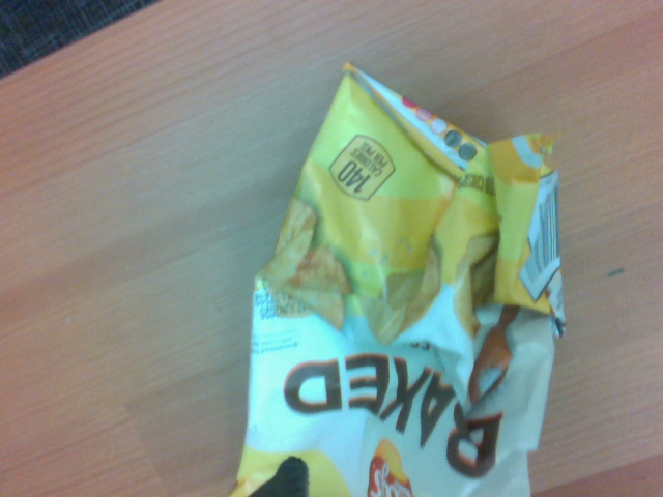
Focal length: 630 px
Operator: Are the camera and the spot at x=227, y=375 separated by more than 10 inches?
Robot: No
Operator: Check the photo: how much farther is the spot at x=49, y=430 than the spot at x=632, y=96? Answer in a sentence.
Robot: Compared with the spot at x=632, y=96, the spot at x=49, y=430 is farther from the lens by 1.5 inches.
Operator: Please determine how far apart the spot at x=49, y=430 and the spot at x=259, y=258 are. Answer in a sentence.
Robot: Measured in 3D, the distance from the spot at x=49, y=430 to the spot at x=259, y=258 is 4.0 inches.
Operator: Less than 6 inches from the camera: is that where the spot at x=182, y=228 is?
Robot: No
